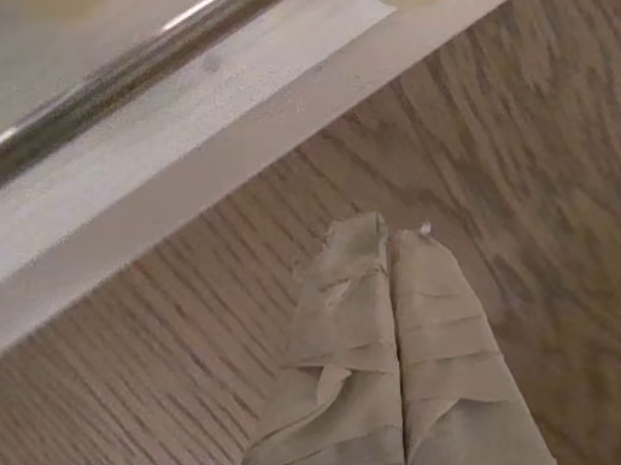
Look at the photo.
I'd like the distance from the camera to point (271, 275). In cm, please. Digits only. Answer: 22.9
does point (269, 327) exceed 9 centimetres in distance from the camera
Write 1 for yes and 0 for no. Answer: 1
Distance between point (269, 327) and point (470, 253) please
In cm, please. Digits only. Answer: 7.1
